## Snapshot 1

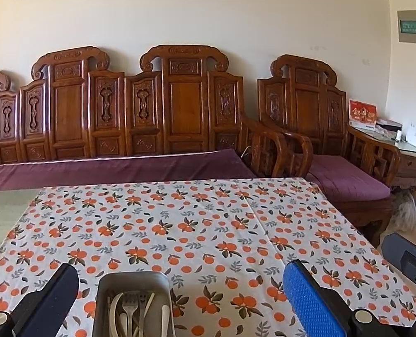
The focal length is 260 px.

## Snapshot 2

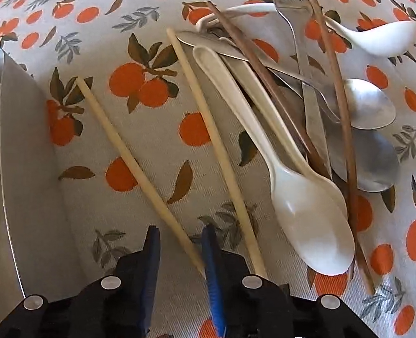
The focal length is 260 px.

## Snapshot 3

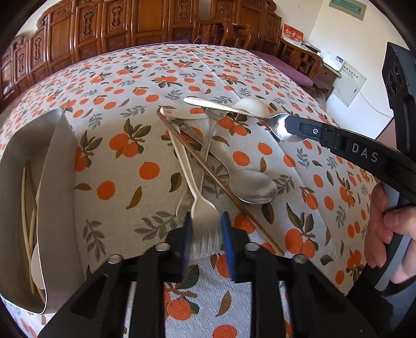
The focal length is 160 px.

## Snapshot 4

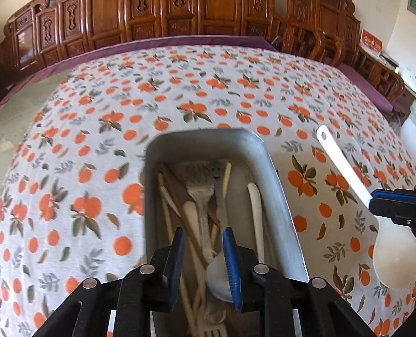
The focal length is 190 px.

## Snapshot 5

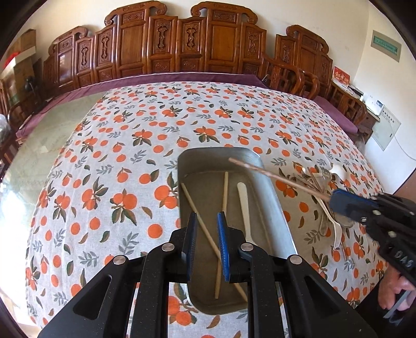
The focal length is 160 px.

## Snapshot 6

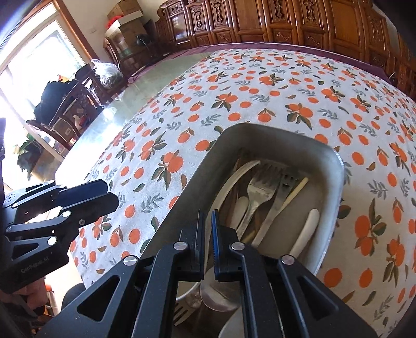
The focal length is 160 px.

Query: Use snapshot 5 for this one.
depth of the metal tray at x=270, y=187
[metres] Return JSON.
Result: {"result_m": 0.20}
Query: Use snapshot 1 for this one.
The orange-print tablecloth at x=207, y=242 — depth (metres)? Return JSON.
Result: {"result_m": 0.58}
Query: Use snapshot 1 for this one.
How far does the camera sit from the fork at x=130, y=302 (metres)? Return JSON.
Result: {"result_m": 0.39}
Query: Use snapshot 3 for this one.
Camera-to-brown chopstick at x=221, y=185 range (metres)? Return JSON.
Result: {"result_m": 0.16}
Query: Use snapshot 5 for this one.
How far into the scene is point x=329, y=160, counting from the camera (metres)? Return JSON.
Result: {"result_m": 0.34}
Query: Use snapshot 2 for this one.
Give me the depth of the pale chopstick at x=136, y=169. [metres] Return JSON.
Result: {"result_m": 0.14}
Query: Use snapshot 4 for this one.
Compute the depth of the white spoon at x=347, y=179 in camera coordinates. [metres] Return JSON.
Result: {"result_m": 0.24}
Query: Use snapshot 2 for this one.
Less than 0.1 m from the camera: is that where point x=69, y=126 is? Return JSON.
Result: {"result": false}
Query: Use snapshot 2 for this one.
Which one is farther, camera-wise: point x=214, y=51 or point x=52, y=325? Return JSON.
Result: {"result": "point x=214, y=51"}
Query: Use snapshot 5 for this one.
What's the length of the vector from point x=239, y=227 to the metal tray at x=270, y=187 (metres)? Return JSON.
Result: {"result_m": 0.07}
